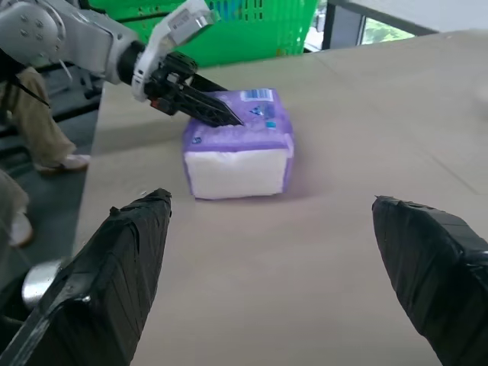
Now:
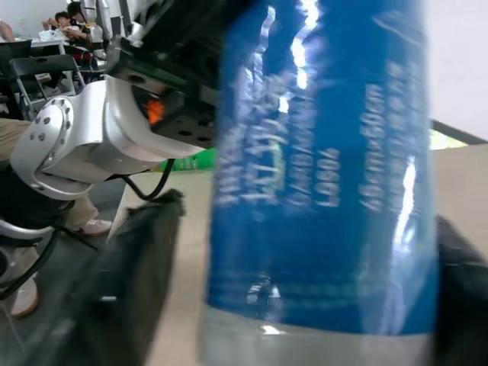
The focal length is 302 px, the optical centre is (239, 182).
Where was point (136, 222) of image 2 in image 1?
on the gripper
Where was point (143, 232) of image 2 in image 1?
on the gripper
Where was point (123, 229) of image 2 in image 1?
on the gripper
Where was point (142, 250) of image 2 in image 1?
on the gripper
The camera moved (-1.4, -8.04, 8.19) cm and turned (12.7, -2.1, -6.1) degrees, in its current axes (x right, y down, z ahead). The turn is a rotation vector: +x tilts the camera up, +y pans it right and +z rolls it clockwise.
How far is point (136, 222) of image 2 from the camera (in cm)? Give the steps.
In image 1: it moves with the camera, so can't triangulate
Depth by eye ≈ 7.4 cm
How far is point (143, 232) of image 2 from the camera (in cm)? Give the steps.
In image 1: it moves with the camera, so can't triangulate
Depth by eye ≈ 7.1 cm
